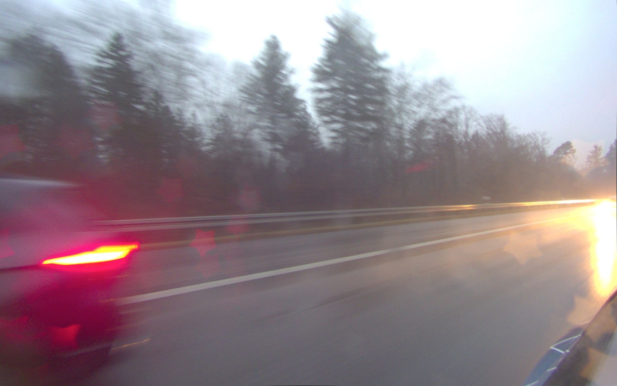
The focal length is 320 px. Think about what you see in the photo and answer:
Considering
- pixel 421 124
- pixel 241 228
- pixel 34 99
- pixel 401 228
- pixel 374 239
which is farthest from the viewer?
pixel 421 124

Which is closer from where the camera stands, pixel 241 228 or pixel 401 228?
pixel 401 228

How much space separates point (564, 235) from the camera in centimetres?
1101

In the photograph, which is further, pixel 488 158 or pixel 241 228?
pixel 488 158

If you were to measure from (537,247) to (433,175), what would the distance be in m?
55.2

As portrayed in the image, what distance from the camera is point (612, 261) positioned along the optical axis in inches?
272

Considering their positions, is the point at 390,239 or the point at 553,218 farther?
the point at 553,218

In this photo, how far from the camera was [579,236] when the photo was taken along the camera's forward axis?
436 inches

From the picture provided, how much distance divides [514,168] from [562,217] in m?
23.4

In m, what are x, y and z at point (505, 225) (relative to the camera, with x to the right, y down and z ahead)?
(9.45, 1.64, 14.96)

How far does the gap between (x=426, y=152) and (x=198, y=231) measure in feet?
131

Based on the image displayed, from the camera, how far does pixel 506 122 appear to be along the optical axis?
61.9 m

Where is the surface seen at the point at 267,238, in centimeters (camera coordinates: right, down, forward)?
(-119, 154, 1043)

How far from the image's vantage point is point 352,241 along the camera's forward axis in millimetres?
9635

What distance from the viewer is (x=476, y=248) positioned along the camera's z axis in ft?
27.5

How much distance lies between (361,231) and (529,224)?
927 centimetres

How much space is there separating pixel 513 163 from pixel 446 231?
34.6m

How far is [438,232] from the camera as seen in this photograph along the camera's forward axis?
11929 mm

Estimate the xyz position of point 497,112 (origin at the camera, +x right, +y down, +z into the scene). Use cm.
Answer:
(4167, -1594, 6878)

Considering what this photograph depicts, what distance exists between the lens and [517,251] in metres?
8.28

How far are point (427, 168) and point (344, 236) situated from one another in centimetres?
4495

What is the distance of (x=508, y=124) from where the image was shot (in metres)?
68.1

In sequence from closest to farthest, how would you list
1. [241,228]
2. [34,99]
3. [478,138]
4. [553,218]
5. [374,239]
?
1. [374,239]
2. [241,228]
3. [553,218]
4. [34,99]
5. [478,138]
